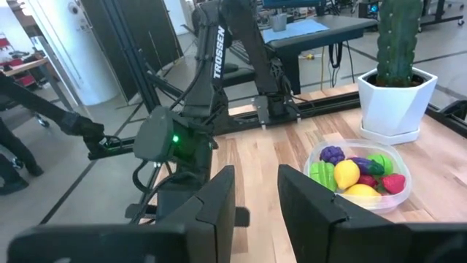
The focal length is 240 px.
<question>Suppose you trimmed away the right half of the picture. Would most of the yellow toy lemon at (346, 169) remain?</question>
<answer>no</answer>
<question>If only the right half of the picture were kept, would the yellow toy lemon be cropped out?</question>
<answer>no</answer>
